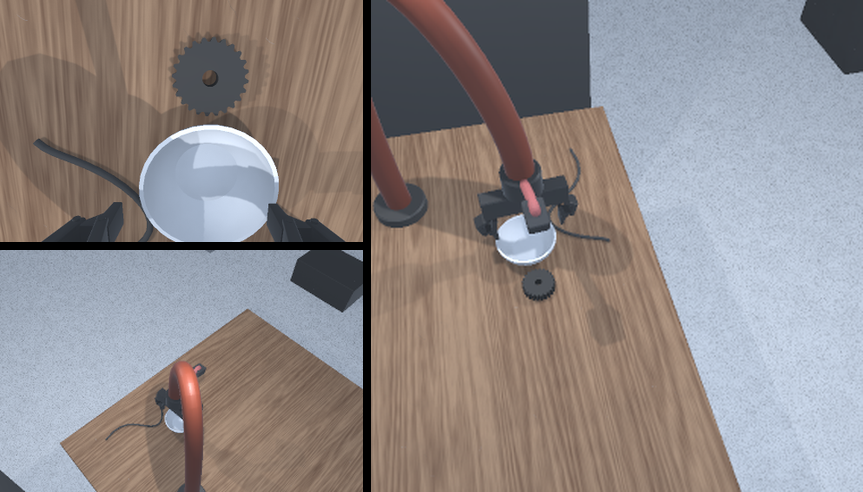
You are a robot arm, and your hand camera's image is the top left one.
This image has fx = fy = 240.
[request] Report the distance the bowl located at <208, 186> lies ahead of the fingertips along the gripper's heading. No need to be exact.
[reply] 4 cm
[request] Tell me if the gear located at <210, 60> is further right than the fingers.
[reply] Yes
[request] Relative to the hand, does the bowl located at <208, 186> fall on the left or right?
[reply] Right
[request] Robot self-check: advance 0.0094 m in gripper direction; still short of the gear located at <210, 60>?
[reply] Yes
